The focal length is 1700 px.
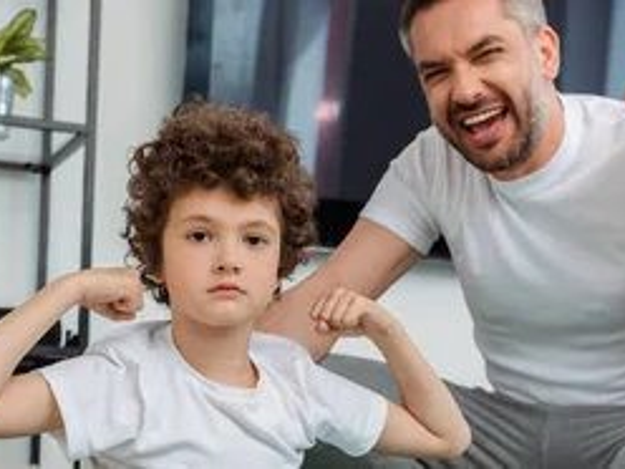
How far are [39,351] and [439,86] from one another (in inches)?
44.7

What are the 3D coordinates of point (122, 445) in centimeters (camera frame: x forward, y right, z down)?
(163, -18, 20)

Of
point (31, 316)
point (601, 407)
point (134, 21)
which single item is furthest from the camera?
point (134, 21)

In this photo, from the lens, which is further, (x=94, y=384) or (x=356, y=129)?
(x=356, y=129)

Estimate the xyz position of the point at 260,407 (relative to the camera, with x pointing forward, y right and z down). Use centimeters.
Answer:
(168, -5, 17)

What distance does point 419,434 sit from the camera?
5.87ft

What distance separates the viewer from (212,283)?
163cm

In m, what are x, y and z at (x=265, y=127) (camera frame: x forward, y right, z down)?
(1.78, -0.05, -0.11)

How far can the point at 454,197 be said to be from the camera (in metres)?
2.16

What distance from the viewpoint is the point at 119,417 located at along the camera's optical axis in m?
1.63

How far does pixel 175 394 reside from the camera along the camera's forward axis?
65.2 inches

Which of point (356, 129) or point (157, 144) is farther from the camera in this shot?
point (356, 129)

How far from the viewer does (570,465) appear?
6.55ft

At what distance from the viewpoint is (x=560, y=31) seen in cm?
368

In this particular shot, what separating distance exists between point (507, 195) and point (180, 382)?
1.98ft

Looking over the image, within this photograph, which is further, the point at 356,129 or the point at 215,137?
the point at 356,129

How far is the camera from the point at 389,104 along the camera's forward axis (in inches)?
137

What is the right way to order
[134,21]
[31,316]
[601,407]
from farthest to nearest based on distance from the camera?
[134,21] → [601,407] → [31,316]

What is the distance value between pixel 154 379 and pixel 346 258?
0.56 meters

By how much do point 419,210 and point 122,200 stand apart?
1.25 m

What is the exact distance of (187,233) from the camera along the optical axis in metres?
1.66

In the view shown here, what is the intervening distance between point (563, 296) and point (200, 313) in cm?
58

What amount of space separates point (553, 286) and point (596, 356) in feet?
0.33
